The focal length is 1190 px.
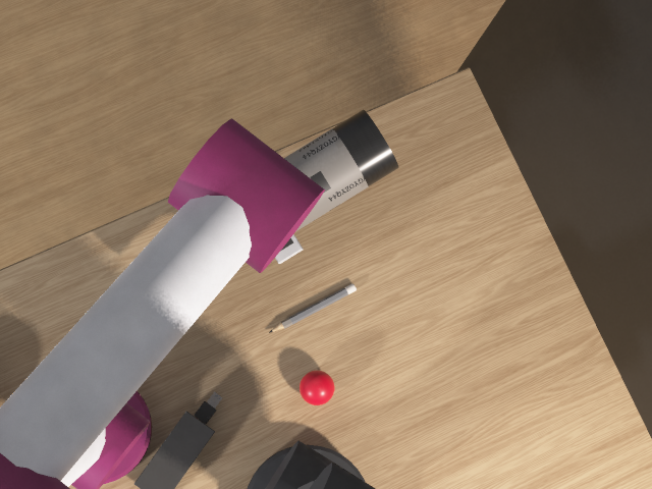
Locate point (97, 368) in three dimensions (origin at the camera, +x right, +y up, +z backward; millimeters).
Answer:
(-172, -93, -892)

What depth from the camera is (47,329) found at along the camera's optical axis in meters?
1.346

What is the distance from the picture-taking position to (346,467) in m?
1.320

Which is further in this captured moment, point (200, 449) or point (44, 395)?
point (200, 449)

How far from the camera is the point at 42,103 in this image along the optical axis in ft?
7.046

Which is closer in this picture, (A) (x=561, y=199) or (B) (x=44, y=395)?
(B) (x=44, y=395)

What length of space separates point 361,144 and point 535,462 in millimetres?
425

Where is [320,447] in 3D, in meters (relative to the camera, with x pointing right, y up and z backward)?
(-0.006, -0.226, -1.323)

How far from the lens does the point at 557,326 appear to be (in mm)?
1404

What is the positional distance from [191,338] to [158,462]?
14.6cm

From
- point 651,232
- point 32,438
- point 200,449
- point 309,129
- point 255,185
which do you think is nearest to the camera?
point 32,438

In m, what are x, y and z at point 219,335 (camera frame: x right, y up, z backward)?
(-0.122, -0.105, -1.364)

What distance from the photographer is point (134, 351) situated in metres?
0.909

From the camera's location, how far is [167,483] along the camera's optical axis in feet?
4.253

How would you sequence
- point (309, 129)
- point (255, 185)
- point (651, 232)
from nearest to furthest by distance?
1. point (255, 185)
2. point (651, 232)
3. point (309, 129)

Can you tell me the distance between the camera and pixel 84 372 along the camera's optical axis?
2.913 ft

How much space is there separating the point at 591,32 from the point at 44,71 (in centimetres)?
131.2

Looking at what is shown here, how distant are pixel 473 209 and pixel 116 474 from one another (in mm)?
513

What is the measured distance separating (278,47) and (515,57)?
977 mm

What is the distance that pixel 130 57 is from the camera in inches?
85.71

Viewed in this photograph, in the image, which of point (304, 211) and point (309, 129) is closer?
point (304, 211)

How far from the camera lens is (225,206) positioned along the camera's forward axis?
0.973 meters

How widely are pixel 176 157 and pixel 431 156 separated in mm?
836
